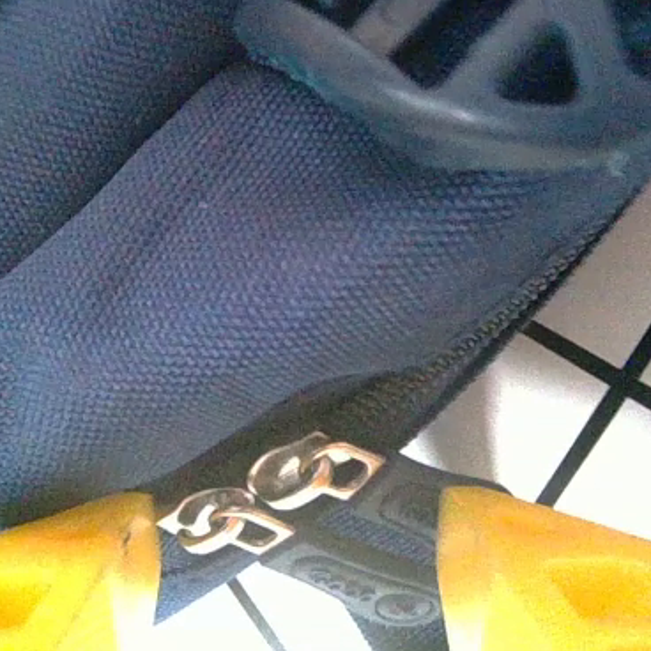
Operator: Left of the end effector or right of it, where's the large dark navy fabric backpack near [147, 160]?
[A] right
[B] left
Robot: B
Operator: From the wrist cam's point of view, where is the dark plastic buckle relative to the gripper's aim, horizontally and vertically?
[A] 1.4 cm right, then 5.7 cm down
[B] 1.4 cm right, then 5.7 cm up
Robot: B
